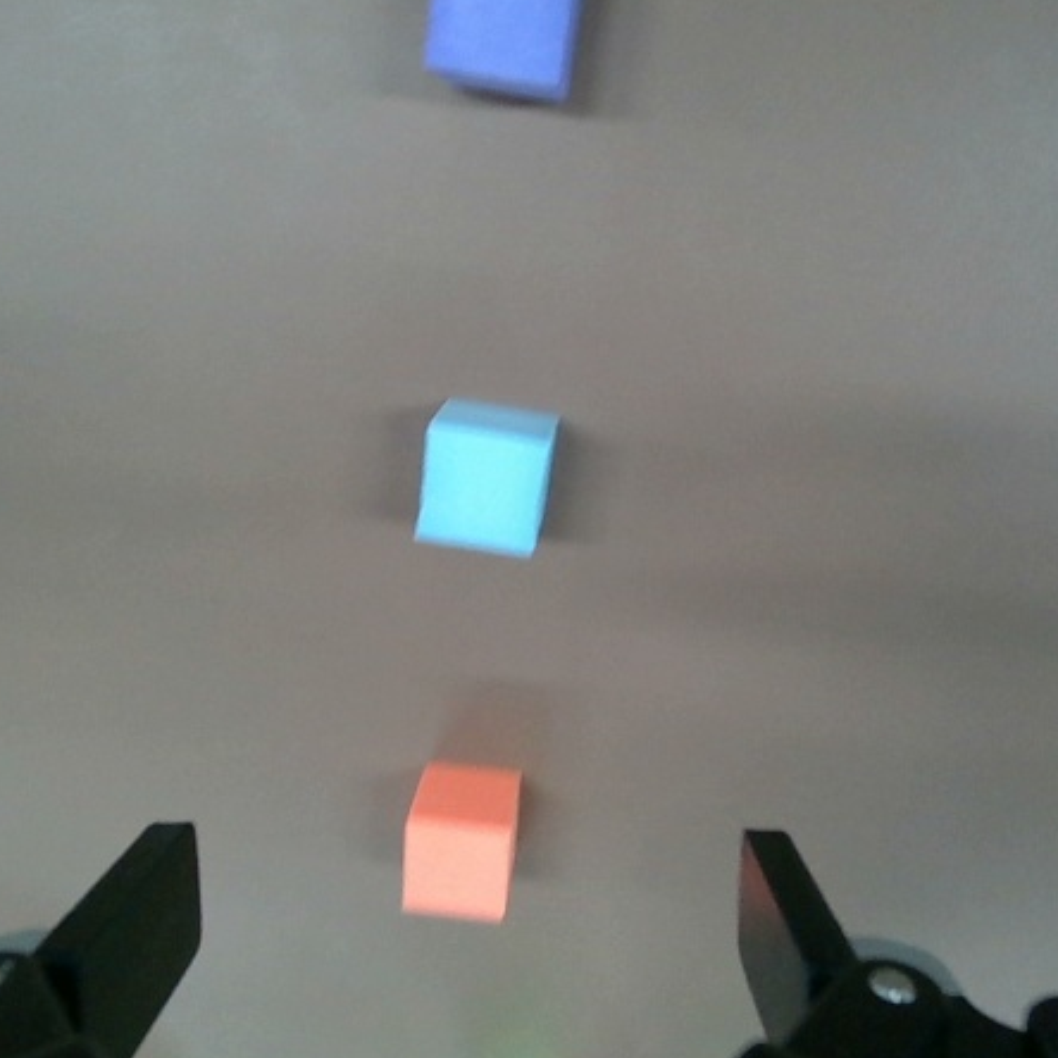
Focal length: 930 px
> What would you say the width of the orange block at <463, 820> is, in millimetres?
63 millimetres
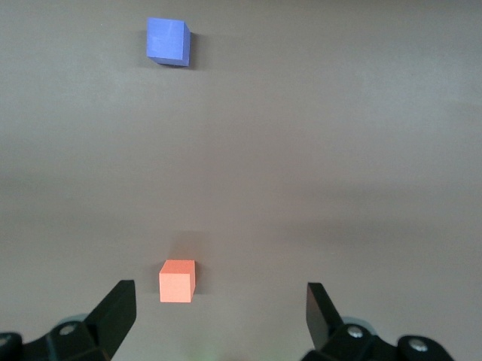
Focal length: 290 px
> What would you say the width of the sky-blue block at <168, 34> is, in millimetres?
71 millimetres
